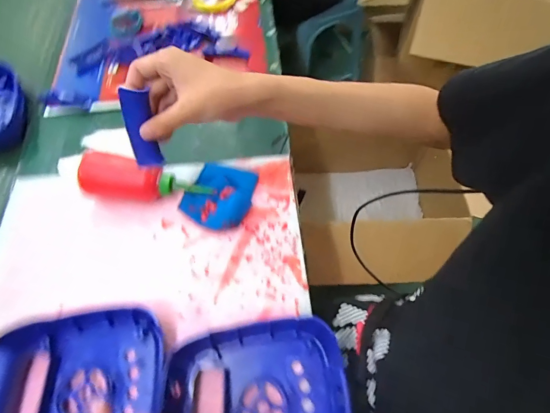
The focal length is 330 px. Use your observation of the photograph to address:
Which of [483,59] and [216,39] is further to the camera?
[483,59]

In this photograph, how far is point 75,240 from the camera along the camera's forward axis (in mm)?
445

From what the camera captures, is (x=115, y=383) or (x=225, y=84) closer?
(x=225, y=84)

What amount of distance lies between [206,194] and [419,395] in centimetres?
35.6

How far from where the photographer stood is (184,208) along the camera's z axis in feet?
1.458

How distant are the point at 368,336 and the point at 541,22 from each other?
92.0cm

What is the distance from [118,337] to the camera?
0.376 meters

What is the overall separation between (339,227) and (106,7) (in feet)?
2.531

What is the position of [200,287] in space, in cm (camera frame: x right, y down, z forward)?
(-9.1, 9.9, 40.7)

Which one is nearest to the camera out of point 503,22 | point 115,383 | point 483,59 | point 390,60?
point 115,383

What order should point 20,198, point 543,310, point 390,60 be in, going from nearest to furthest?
1. point 543,310
2. point 20,198
3. point 390,60

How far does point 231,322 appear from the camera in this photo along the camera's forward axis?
0.383m

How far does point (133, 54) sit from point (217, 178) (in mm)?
300

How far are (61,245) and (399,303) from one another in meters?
0.478

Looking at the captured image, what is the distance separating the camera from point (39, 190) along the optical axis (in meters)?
0.478

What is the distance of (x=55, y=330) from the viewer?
1.214 ft

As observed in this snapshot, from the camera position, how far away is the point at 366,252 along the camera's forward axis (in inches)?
36.33

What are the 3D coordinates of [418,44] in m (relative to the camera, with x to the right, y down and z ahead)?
(0.402, -0.455, 0.933)

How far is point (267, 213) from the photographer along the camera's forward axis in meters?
0.448

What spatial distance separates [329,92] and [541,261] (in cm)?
26.5

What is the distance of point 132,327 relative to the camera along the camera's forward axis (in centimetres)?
38.0

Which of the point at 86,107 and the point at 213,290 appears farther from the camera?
the point at 86,107

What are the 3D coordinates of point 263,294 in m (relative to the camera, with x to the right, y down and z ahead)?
(-0.014, 0.106, 0.400)
